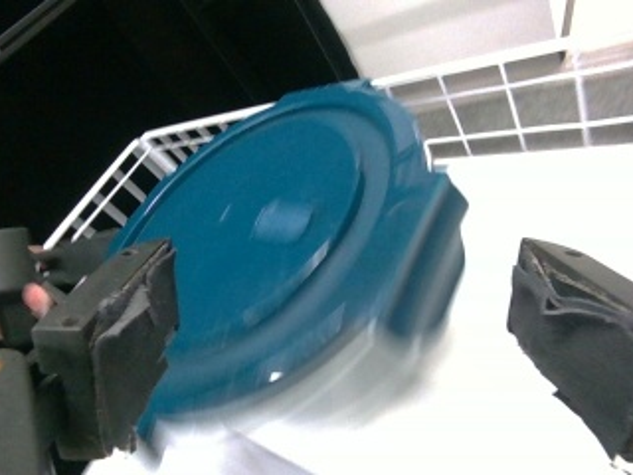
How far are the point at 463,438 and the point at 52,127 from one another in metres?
0.950

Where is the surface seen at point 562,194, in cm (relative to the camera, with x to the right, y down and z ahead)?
(23.4, -4.1, 41.3)

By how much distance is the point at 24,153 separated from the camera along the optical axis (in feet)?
2.835

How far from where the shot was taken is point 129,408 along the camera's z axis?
7.5cm

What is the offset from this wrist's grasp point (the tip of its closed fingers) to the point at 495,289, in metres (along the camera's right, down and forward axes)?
(0.152, 0.040, 0.270)

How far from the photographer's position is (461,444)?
0.313m

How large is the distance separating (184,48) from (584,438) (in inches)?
40.93

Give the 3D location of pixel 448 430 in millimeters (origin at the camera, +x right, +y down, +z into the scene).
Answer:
(98, 145, 323)

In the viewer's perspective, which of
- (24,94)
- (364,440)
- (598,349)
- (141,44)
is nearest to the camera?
(598,349)

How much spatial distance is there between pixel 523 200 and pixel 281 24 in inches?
31.49

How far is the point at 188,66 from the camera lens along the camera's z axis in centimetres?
102.2

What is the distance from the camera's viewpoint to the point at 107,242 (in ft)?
0.800

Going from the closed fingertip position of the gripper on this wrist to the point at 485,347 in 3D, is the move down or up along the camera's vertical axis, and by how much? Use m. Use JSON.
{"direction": "down", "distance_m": 0.083}

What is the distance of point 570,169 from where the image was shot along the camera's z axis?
427mm

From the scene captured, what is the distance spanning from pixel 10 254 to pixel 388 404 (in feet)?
0.969

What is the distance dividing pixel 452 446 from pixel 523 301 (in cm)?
26.7

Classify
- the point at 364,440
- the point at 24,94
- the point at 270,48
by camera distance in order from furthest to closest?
the point at 270,48, the point at 24,94, the point at 364,440

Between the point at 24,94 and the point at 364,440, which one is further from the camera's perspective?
the point at 24,94

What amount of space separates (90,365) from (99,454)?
0.053 feet

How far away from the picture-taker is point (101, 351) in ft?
0.214

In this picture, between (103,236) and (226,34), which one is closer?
(103,236)

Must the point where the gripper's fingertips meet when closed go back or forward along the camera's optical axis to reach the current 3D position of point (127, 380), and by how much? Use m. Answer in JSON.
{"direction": "back", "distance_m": 0.039}

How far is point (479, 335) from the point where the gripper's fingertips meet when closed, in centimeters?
29.1

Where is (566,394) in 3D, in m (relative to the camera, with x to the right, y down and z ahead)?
(0.047, 0.030, 0.082)

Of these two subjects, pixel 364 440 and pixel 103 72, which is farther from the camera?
pixel 103 72

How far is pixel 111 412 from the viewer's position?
0.069m

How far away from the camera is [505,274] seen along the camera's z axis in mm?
389
